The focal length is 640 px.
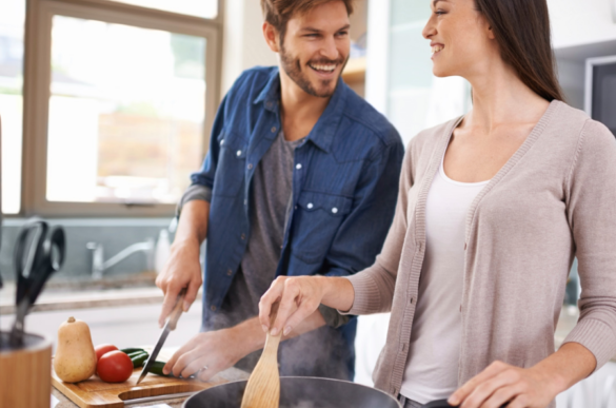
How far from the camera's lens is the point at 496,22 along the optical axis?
1117 millimetres

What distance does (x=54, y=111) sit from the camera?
10.4 feet

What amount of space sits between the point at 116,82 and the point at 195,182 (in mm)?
1767

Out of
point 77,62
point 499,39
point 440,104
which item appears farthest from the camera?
point 77,62

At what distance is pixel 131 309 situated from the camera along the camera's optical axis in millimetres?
2766

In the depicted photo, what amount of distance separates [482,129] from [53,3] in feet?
8.43

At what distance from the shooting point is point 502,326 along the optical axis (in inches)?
40.7

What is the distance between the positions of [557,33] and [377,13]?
910 mm

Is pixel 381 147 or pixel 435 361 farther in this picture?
pixel 381 147

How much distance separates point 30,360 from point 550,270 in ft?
2.50

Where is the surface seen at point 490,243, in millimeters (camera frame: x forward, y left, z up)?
(1033, -295, -63)

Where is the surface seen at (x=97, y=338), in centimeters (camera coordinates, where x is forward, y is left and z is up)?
(267, 87, -56)

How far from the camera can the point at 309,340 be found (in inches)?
61.0

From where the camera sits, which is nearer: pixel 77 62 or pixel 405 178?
pixel 405 178

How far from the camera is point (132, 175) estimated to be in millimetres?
3433

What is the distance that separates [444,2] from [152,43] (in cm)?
255

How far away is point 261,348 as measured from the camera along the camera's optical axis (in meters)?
1.39

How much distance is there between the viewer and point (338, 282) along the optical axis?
1.21m

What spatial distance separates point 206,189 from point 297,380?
851 mm

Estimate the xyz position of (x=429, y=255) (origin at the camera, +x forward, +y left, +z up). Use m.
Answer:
(1.18, -0.22, -0.10)

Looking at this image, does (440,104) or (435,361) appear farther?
(440,104)

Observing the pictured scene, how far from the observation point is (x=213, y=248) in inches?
65.1

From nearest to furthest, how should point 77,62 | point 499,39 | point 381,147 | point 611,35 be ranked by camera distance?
point 499,39 → point 381,147 → point 611,35 → point 77,62
